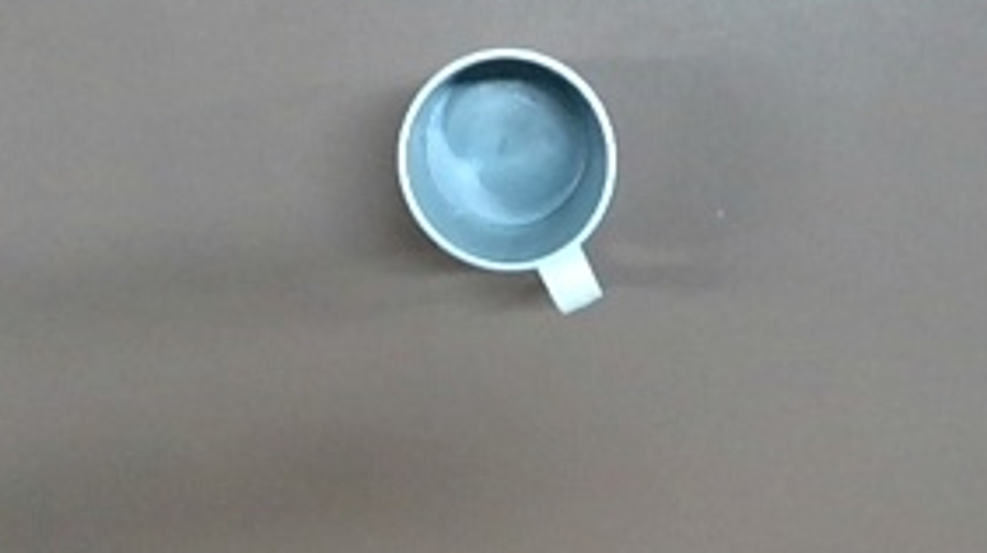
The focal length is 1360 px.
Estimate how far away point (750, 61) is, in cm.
59.7
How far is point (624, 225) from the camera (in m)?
0.610
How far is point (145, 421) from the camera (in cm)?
62.6
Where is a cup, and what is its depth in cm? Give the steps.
Location: (502, 141)
Opposite edges: (400, 163), (612, 190)
Apparent size = sqrt((612 - 400)**2 + (190 - 163)**2) = 214 px
Physical size ~ 8.9 cm
Distance = focal length * physical size / apparent size = 1360 * 8.9 / 214 = 56.6 cm
